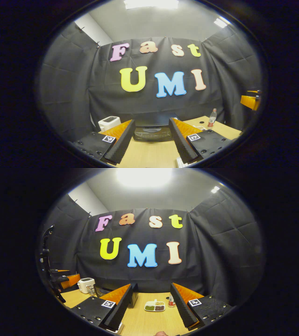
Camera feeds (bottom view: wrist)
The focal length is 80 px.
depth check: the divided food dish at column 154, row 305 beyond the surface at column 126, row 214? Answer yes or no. no
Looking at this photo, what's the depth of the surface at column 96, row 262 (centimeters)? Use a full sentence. From the viewpoint of this photo, the surface at column 96, row 262 is 77.9 cm away.
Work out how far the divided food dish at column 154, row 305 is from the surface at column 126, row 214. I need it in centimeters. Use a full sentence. Going straight from the divided food dish at column 154, row 305 to the surface at column 126, row 214 covers 121.5 cm.
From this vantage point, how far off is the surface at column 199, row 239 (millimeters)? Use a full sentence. The surface at column 199, row 239 appears at a camera distance of 756 mm.
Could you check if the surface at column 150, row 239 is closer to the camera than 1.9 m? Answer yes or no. yes
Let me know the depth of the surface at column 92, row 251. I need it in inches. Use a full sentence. The distance between the lens and the surface at column 92, row 251 is 31.6 in.
